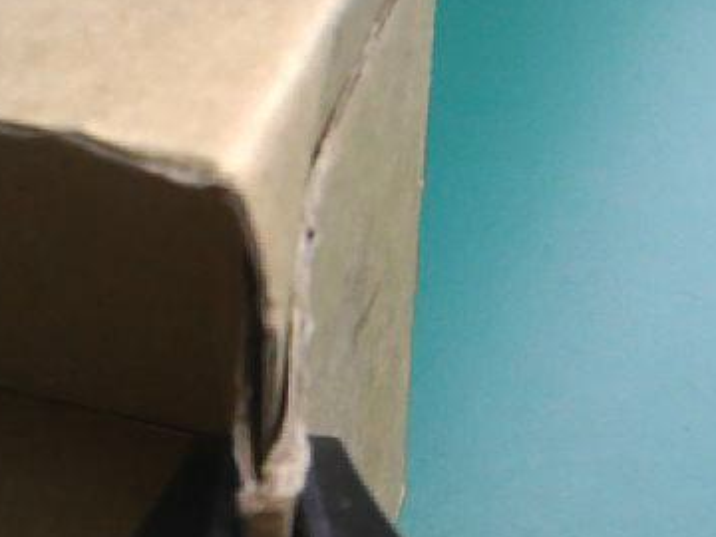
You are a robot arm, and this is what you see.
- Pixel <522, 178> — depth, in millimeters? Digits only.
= 367
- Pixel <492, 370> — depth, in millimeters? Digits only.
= 312
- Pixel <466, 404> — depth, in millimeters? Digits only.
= 304
